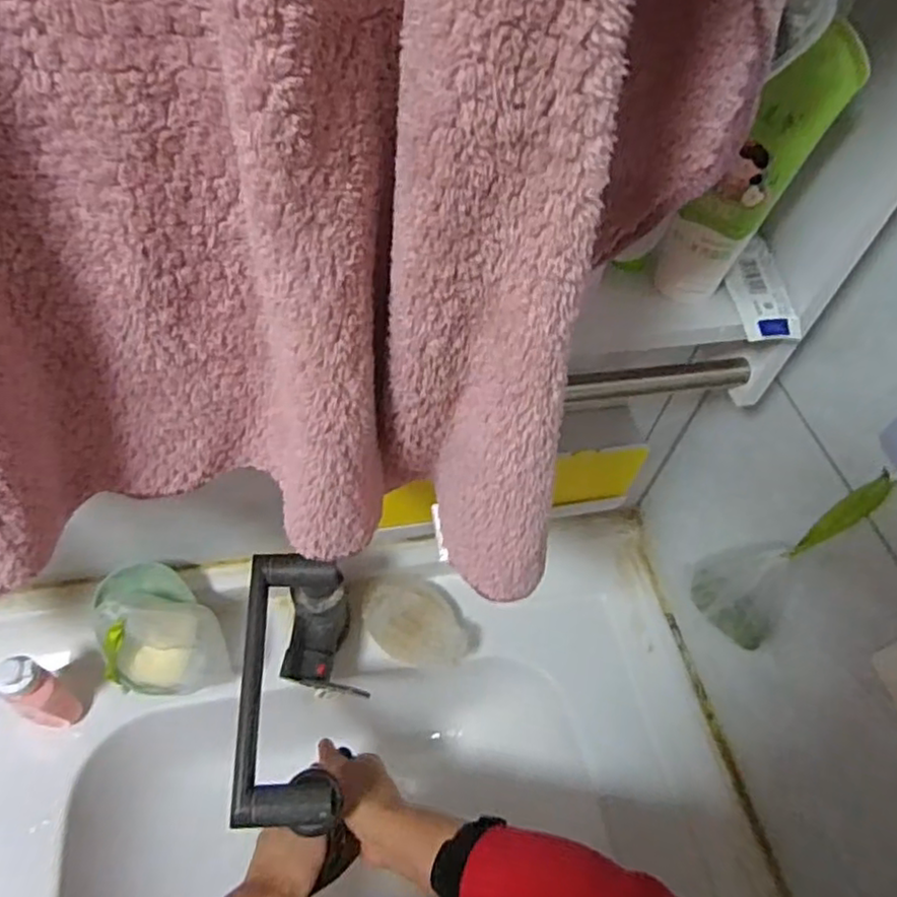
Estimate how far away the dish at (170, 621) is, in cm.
60.2
